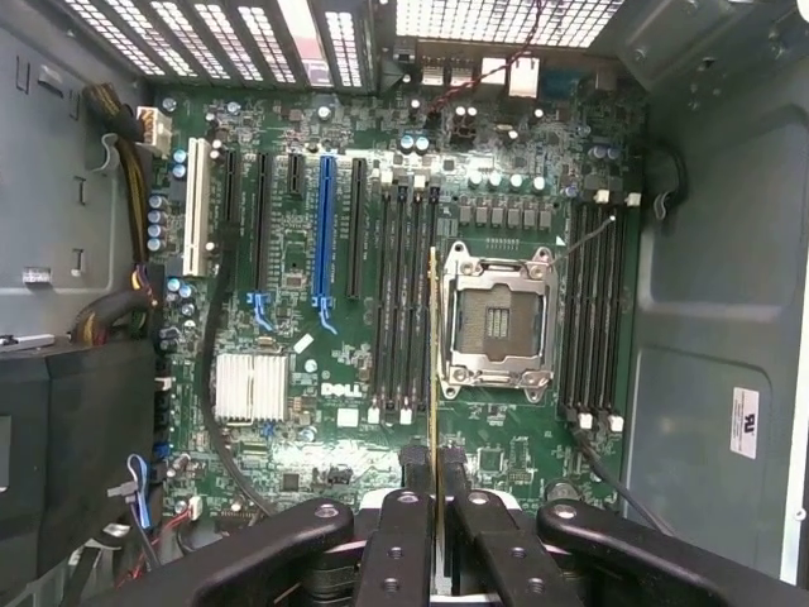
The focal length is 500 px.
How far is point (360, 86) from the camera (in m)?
0.310
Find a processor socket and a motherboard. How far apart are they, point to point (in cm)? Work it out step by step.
Processor socket: at (498, 302), depth: about 32.6 cm
Motherboard: at (358, 196), depth: about 32.1 cm
Offset across the image: about 11.4 cm
Depth offset = 32.6 - 32.1 = 0.5 cm
Total distance = sqrt(offset across the image^2 + depth offset^2) = sqrt(11.4^2 + 0.5^2) = 11.4 cm
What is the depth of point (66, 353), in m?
0.224
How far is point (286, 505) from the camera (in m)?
0.330
